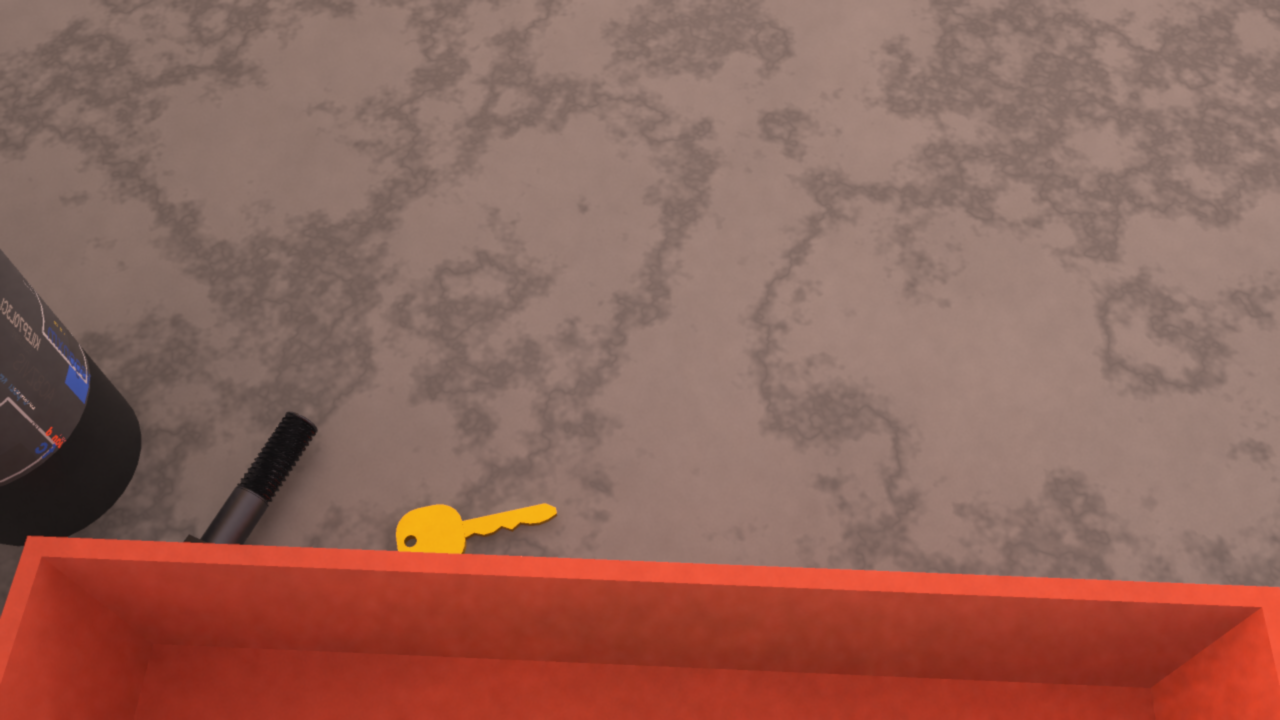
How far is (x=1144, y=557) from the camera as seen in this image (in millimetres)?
357

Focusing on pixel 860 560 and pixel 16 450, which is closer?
pixel 16 450

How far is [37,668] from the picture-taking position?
11.14 inches

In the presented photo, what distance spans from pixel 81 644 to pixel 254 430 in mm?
97

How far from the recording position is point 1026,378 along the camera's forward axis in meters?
0.39

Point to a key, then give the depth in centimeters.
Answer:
(455, 532), 36.1 centimeters

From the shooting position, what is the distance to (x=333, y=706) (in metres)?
0.34

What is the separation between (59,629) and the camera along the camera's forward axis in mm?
293

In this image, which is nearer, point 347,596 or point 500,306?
point 347,596

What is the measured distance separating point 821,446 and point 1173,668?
0.391ft

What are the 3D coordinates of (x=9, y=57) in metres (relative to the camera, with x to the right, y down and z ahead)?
(-0.254, -0.122, 0.471)

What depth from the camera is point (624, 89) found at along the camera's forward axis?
1.499 feet

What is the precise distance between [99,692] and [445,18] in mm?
289

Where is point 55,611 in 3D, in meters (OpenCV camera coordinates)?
(-0.145, 0.062, 0.290)

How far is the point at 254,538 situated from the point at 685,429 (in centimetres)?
14.0

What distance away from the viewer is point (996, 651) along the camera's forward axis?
1.022 ft

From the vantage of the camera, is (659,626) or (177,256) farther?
(177,256)

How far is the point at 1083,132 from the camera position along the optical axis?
44.2 centimetres
